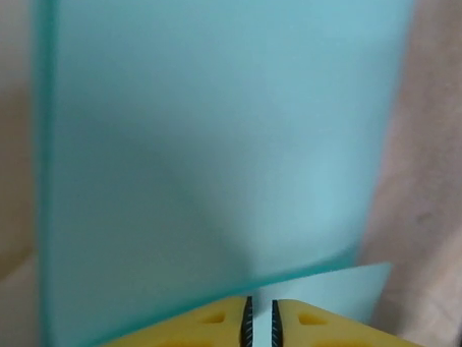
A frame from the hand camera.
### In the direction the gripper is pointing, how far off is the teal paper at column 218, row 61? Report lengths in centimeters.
0.9 centimeters

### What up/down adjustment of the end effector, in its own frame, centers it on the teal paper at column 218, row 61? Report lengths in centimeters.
up by 5.7 centimeters

